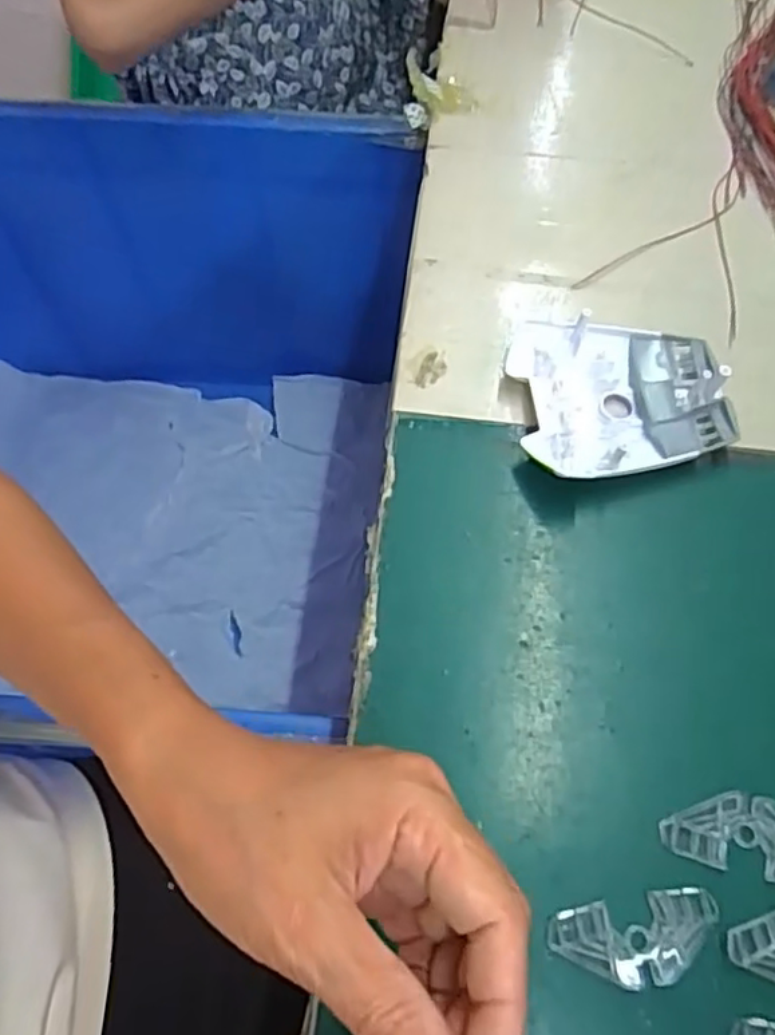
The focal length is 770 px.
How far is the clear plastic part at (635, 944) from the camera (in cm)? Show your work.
Endpoints: (547, 944), (719, 918)
Actual span ≈ 6.7 cm
Span in the image = √((719 − 547)² + (944 − 918)²) = 174 px
Depth = focal length × actual span ÷ span in the image = 770 × 6.7 ÷ 174 = 29.6 cm
